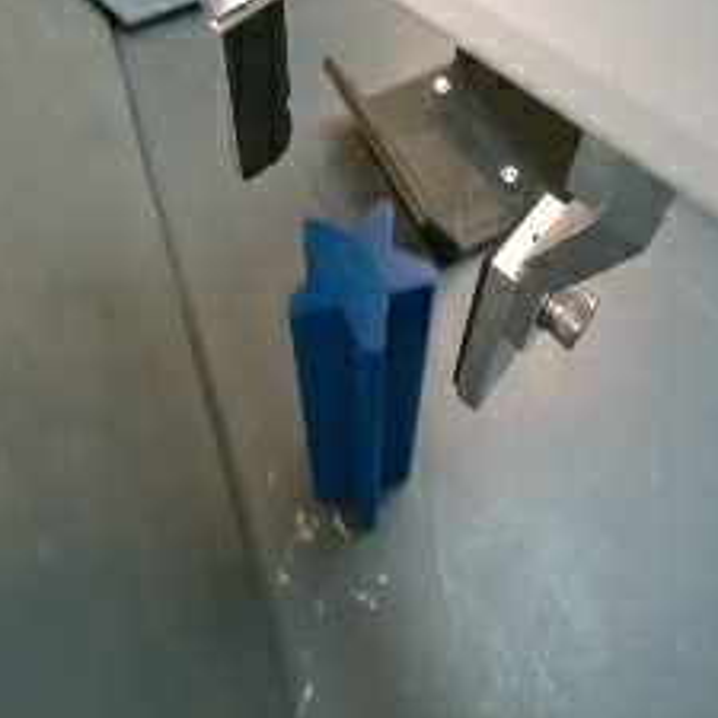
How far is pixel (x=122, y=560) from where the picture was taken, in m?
0.162 m.
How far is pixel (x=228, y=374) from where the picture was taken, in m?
0.248 m.
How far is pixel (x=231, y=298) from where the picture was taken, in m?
0.270 m.
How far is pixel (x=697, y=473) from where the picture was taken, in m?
0.223 m.
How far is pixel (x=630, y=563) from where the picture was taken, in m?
0.207 m.
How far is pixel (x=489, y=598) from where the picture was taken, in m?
0.202 m.
